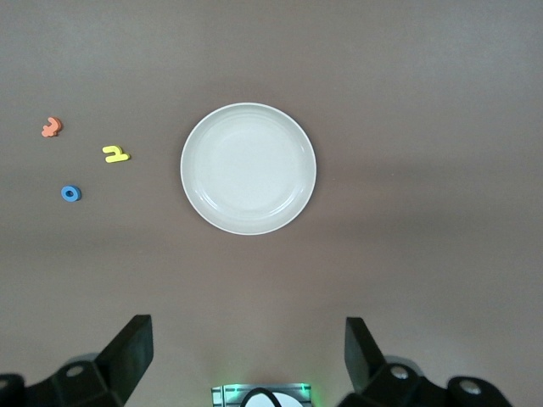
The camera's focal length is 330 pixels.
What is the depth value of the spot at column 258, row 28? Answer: ~44.2 cm
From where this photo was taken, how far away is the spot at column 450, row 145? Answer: ~50.2 cm
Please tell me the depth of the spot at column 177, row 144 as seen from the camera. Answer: ~48.9 cm
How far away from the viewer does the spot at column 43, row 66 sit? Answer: ~44.9 cm
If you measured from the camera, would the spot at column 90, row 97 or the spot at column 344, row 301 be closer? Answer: the spot at column 90, row 97
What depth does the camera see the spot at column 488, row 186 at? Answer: ~52.5 cm
